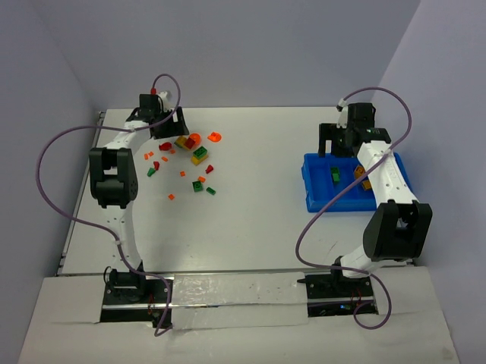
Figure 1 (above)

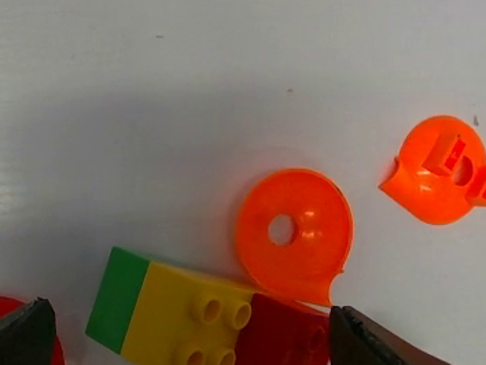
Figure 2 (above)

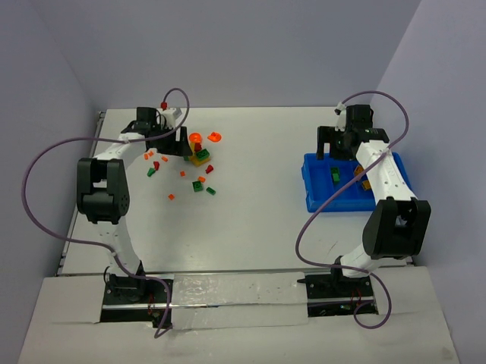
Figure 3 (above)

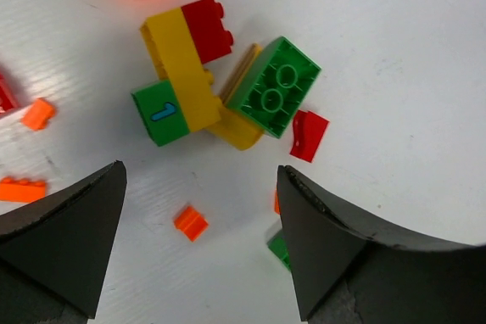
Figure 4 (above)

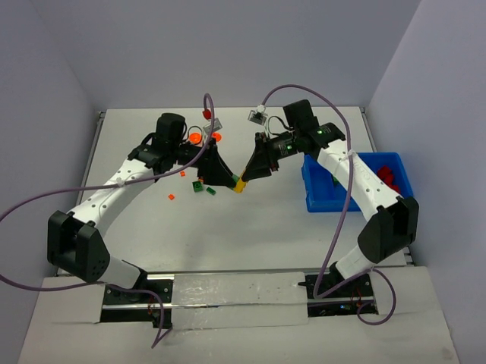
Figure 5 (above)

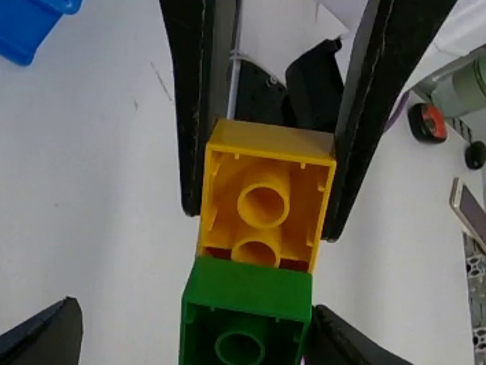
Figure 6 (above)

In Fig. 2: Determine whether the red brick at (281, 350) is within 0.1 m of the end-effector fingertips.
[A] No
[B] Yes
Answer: [B]
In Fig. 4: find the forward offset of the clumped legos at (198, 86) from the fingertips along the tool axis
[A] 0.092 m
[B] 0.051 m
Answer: [B]
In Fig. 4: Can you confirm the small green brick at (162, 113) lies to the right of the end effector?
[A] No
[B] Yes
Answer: [A]
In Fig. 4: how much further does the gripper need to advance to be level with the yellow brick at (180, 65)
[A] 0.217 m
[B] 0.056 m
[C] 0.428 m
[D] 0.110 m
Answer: [B]
